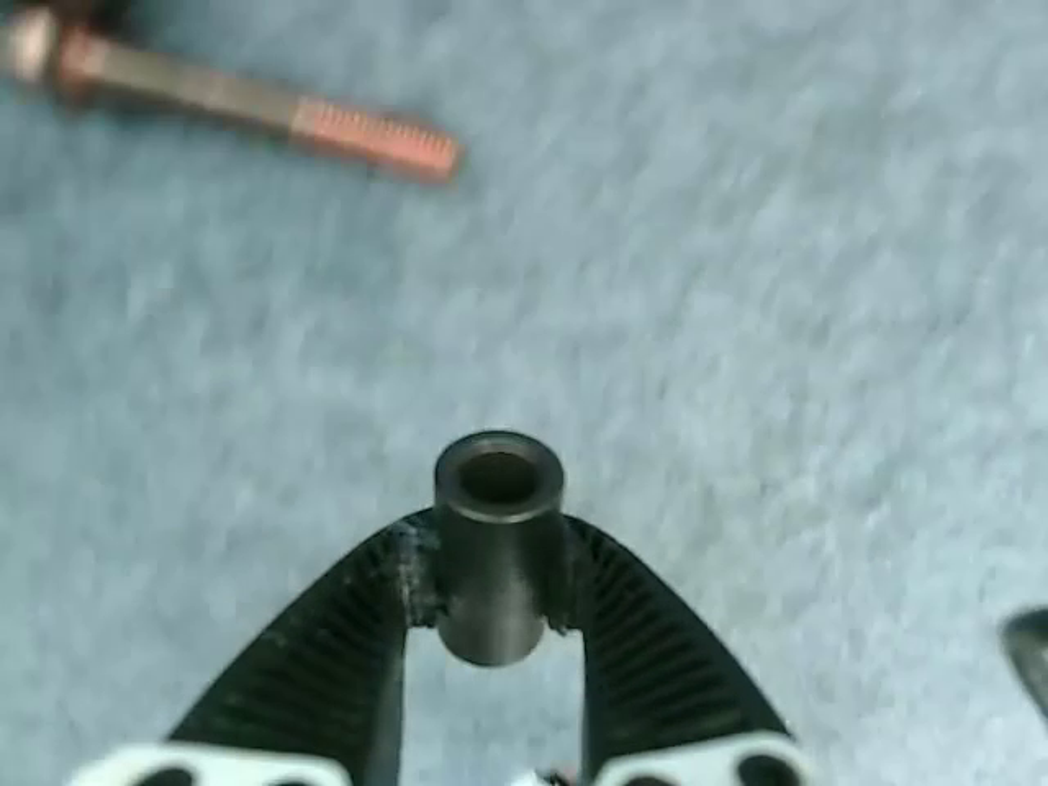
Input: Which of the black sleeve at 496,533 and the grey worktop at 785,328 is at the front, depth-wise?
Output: the black sleeve
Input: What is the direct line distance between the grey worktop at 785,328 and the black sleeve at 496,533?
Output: ~9.7 cm
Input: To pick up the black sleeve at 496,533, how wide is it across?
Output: ~2.4 cm
